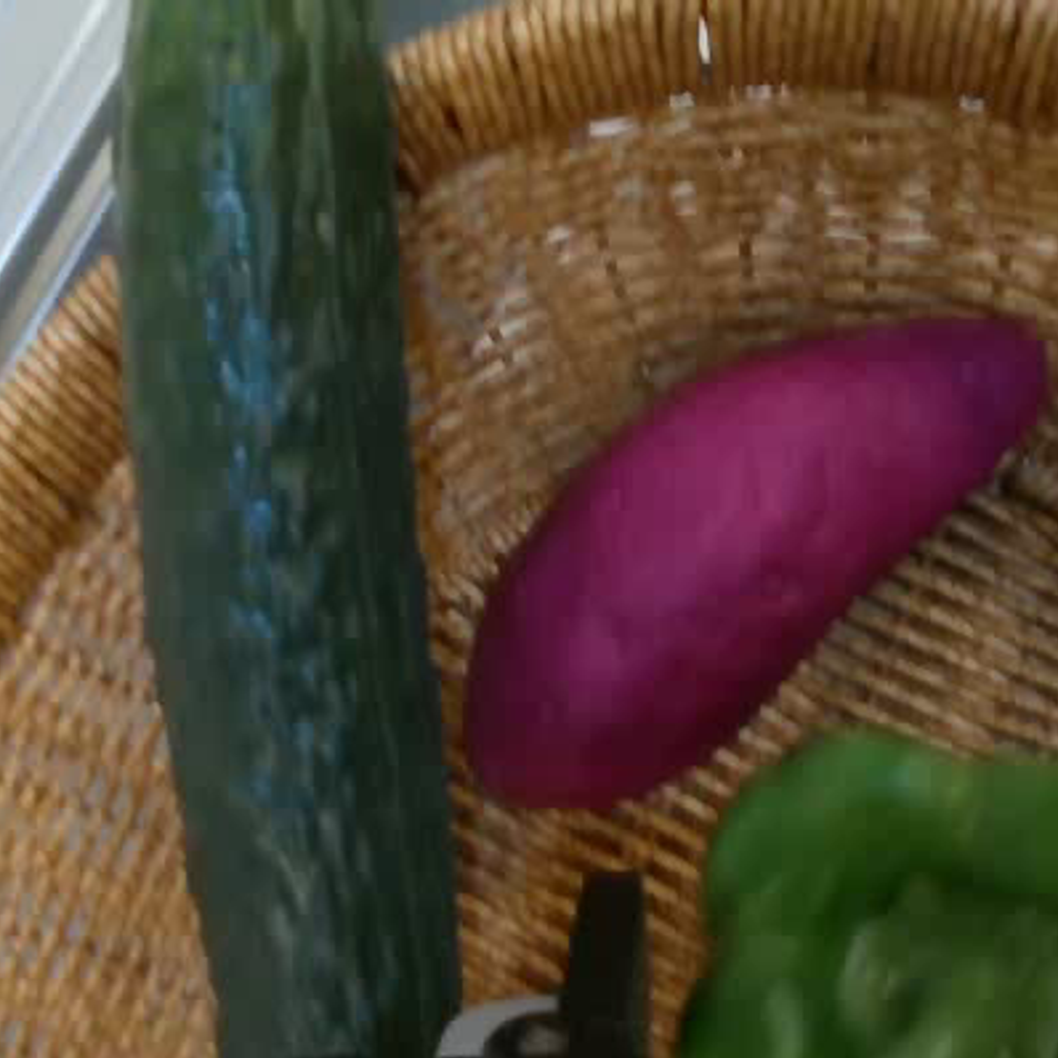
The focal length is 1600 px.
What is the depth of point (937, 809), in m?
0.20
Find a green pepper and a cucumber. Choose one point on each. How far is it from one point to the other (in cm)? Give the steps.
Green pepper: at (963, 958), depth ≈ 19.0 cm
Cucumber: at (272, 583), depth ≈ 21.5 cm
Gap in the image plane ≈ 9.9 cm
Depth gap = 21.5 - 19.0 = 2.5 cm
Total distance = √(gap in the image plane² + depth gap²) = √(9.9² + 2.5²) = 10.2 cm
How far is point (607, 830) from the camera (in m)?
0.28
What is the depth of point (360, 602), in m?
0.22
